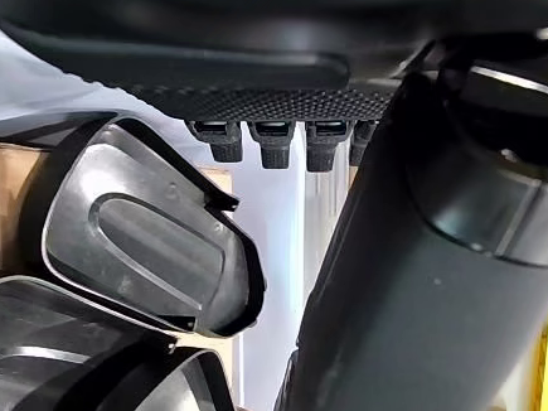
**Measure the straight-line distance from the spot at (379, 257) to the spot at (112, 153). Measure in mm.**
Just about 312 mm.

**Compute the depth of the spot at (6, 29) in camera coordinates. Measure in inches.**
The camera is 2.3 in from the spot at (6, 29).

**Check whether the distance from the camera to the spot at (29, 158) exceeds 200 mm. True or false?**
true

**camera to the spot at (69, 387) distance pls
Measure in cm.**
It's roughly 31.8 cm from the lens.

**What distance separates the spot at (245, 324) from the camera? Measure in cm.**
Estimated at 48.0 cm.

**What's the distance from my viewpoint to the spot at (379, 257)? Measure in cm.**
Maybe 6.3 cm.

